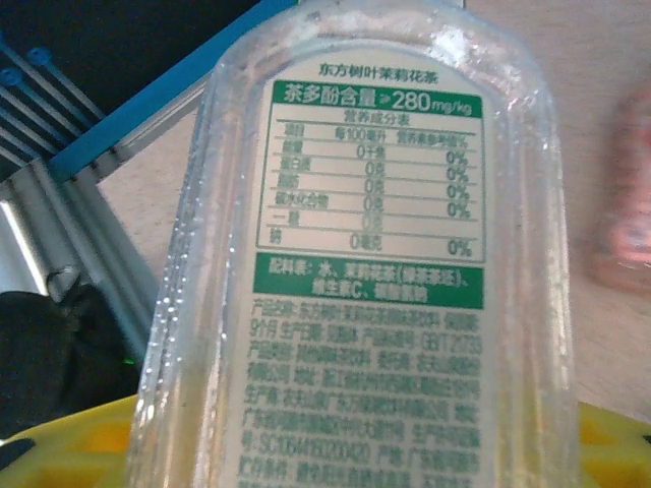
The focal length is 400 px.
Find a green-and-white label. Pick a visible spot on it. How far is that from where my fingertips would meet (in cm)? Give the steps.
Where the fingertips would meet: at (332, 395), depth: about 9.3 cm
Green-and-white label: at (362, 386), depth: about 5.0 cm
Forward = object depth - fingertip depth = 5.0 - 9.3 = -4.3 cm
Right of the fingertips: about 0.3 cm
Down from the fingertips: about -1.7 cm
Distance = sqrt(forward^2 + right^2 + down^2) = sqrt((-4.3)^2 + 0.3^2 + (-1.7)^2) = 4.6 cm
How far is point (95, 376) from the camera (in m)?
0.297
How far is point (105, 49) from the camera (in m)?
0.461
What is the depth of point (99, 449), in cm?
6.8
